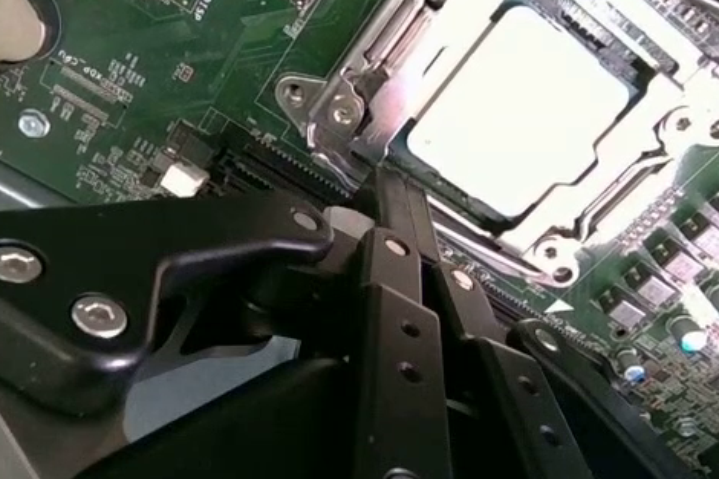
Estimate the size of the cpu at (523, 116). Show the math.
Real span ≈ 4.4 cm
Endpoints: (465, 192), (580, 43)
Span in the image = sqrt((580 - 465)^2 + (192 - 43)^2) = 188 px
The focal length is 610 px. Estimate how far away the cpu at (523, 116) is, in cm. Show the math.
Distance from the camera = focal length * real span / span in the image = 610 * 4.4 / 188 = 14.3 cm
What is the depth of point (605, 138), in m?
0.149
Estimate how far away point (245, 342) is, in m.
0.108
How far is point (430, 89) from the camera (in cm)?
14.4
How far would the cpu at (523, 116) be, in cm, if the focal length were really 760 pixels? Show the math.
Distance from the camera = focal length * real span / span in the image = 760 * 4.4 / 188 = 17.8 cm
